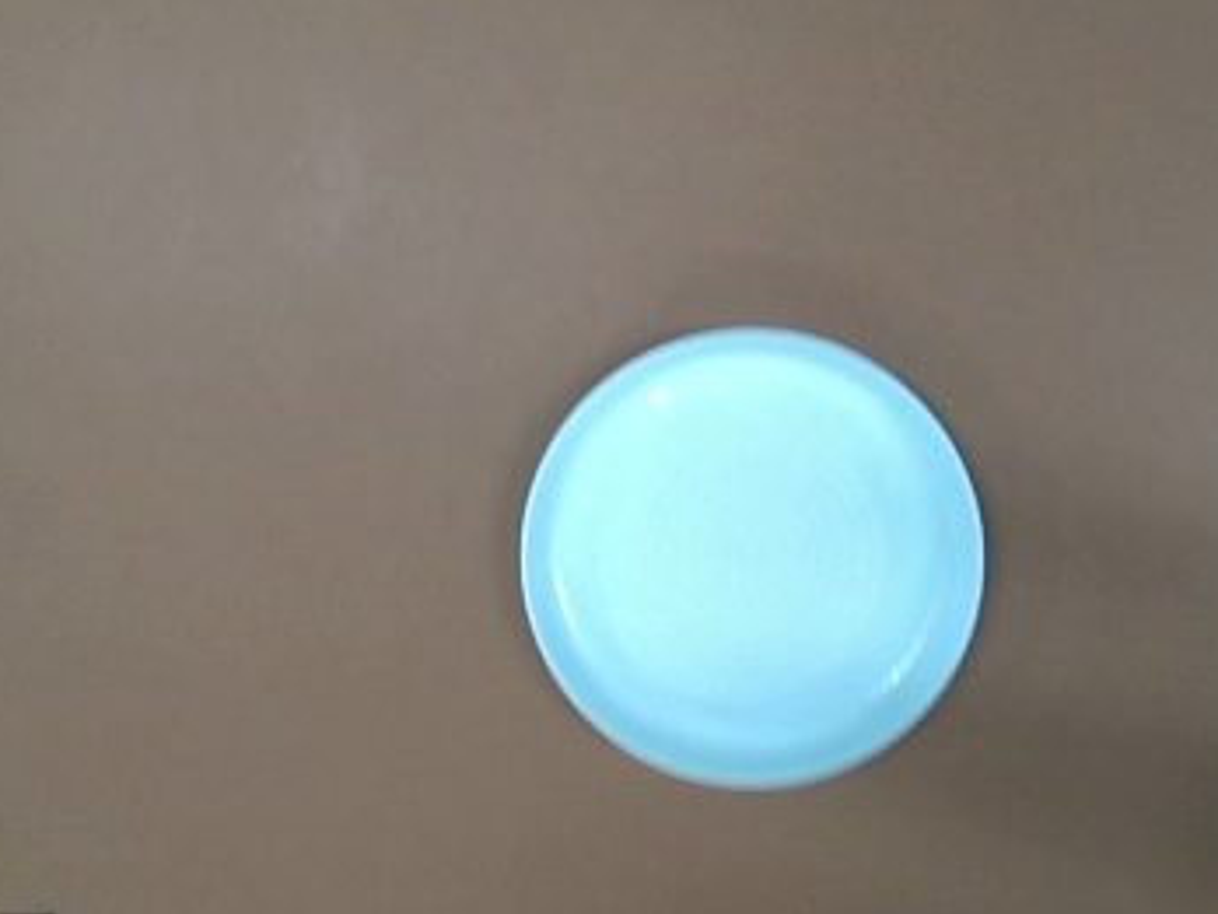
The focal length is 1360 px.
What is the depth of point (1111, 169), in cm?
53.6
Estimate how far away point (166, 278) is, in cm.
59.0
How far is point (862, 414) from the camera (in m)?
0.544
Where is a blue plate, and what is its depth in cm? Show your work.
Location: (750, 537)
Edges: (523, 558), (981, 558)
Apparent size = 981 − 523 = 458 px
Real size ≈ 18.4 cm
Depth = focal length × real size ÷ apparent size = 1360 × 18.4 ÷ 458 = 54.6 cm
